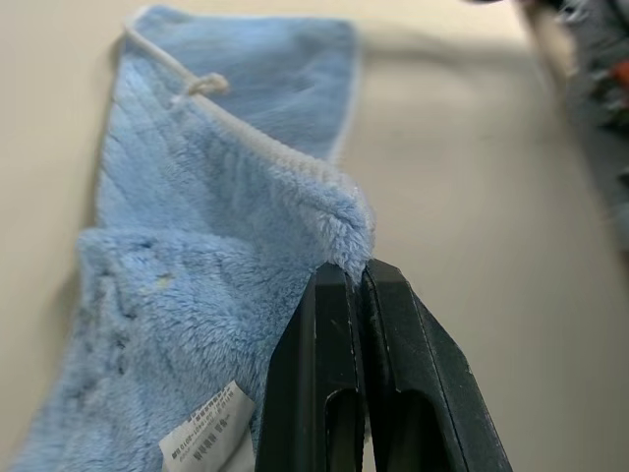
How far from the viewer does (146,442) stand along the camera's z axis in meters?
0.102

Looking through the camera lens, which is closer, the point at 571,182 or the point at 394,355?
the point at 394,355

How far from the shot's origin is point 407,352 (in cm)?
6.3

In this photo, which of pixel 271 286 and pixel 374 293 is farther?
pixel 271 286

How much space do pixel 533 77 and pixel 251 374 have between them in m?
0.344

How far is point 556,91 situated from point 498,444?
1.108 feet

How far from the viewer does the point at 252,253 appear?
122 mm

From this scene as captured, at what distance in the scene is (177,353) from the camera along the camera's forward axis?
0.353 feet

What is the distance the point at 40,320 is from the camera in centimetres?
15.3

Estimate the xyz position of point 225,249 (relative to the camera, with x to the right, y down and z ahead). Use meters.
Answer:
(-0.029, 0.004, 0.126)

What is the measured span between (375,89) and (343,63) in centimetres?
4.0

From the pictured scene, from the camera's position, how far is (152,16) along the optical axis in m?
0.332

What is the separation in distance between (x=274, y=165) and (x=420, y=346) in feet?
0.233

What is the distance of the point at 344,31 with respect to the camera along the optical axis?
0.341 meters

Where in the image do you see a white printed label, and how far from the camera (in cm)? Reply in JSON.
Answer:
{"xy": [211, 433], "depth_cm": 9.8}

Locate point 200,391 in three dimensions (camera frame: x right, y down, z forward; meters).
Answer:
(-0.031, 0.041, 0.103)

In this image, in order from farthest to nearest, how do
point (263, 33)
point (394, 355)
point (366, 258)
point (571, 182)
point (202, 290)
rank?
point (263, 33)
point (571, 182)
point (202, 290)
point (366, 258)
point (394, 355)

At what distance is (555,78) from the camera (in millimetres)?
320
